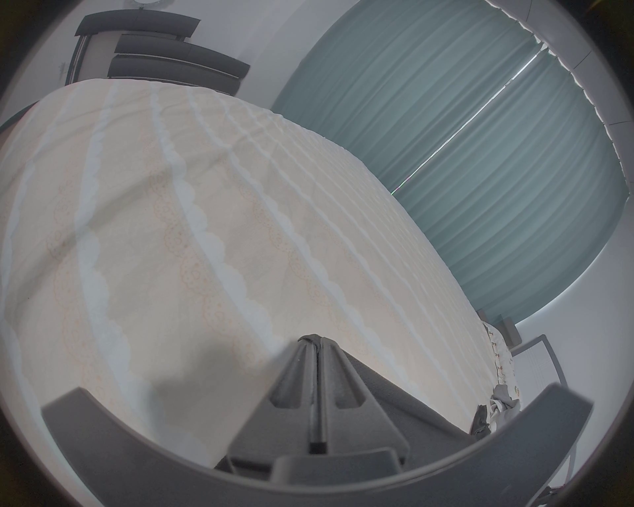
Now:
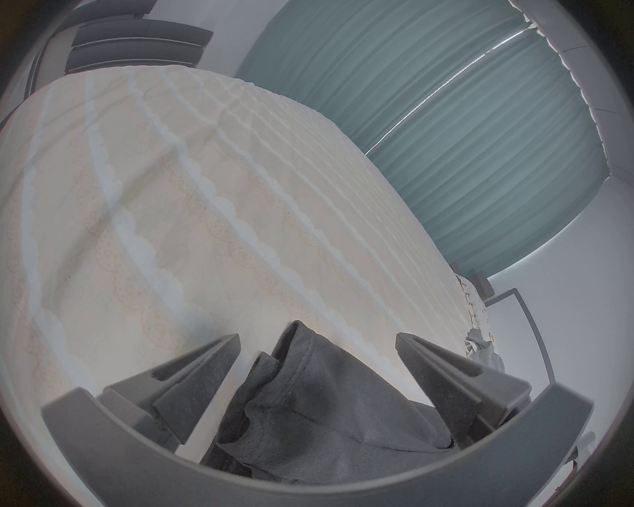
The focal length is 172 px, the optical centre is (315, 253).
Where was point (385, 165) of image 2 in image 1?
[412, 204]
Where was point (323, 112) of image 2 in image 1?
[351, 150]
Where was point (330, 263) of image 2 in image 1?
[343, 329]
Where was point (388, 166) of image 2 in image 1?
[415, 206]
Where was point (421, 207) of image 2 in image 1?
[448, 249]
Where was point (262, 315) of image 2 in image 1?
[233, 405]
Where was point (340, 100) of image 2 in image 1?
[368, 138]
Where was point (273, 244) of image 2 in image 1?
[267, 303]
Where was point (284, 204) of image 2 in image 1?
[292, 246]
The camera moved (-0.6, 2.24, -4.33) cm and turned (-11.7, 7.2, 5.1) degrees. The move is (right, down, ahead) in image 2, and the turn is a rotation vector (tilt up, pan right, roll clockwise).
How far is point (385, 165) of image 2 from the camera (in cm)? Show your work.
In image 1: (412, 204)
Lens distortion: too large to triangulate
Depth by eye: about 120.4 cm
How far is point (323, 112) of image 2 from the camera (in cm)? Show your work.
In image 1: (351, 150)
Lens distortion: too large to triangulate
Depth by eye: about 115.5 cm
